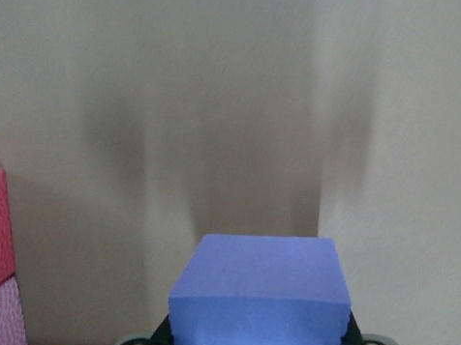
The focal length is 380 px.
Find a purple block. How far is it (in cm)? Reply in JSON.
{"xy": [261, 302], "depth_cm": 11.9}
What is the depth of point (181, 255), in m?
0.209
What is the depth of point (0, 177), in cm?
19.3
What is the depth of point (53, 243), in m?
0.207
